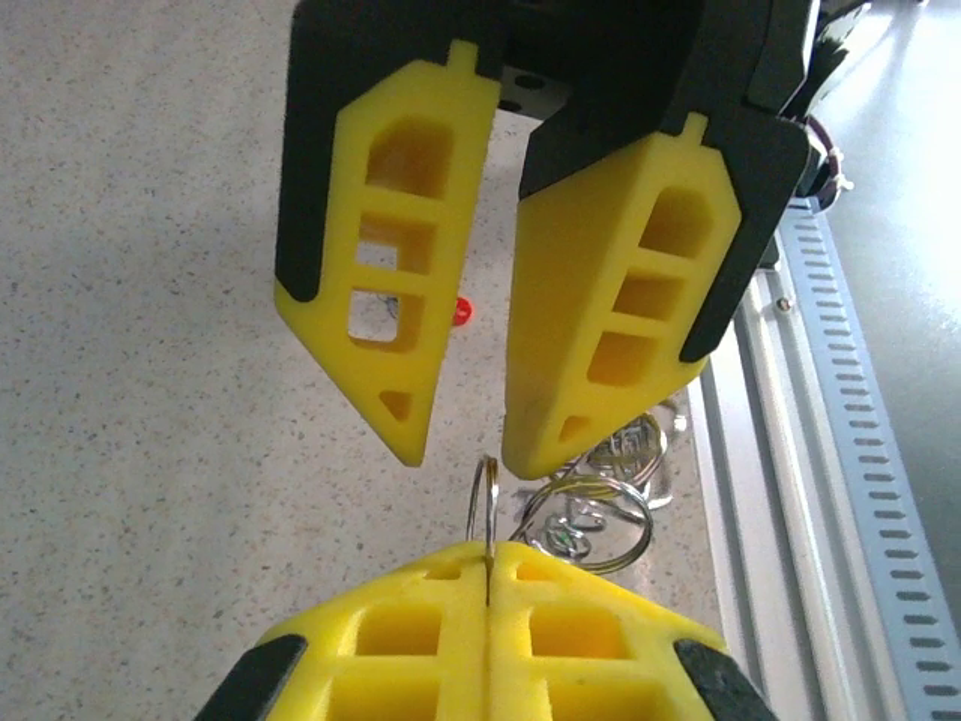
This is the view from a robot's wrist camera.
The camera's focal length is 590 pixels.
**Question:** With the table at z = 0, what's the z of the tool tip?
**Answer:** ~22.4 cm

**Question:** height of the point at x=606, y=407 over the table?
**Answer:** ~23.0 cm

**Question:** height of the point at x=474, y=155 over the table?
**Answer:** ~26.4 cm

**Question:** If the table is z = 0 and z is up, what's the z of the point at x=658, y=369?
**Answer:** ~23.6 cm

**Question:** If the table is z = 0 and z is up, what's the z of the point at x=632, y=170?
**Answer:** ~26.0 cm

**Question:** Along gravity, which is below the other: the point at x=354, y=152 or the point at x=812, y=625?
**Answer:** the point at x=812, y=625

